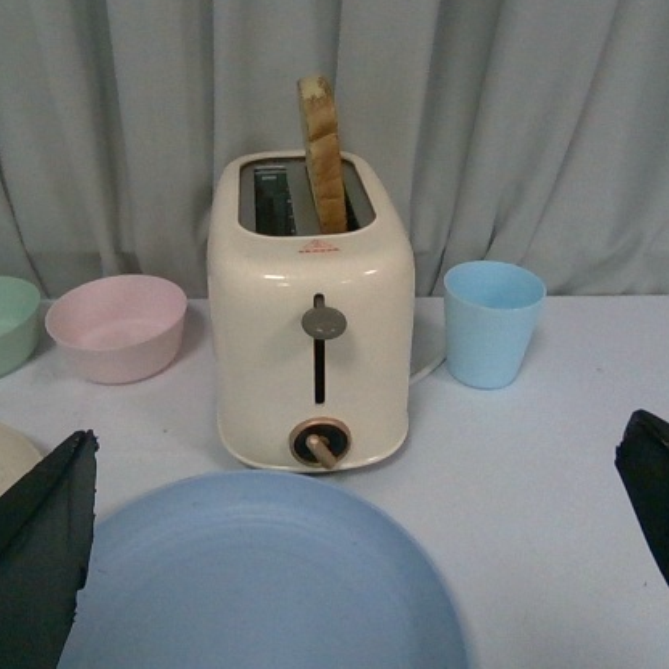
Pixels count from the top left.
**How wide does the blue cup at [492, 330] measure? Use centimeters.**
6.5 cm

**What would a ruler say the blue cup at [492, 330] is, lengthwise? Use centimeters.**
10.2 cm

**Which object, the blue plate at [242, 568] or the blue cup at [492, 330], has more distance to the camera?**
the blue cup

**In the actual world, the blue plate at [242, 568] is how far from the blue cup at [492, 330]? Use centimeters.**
25.0 cm

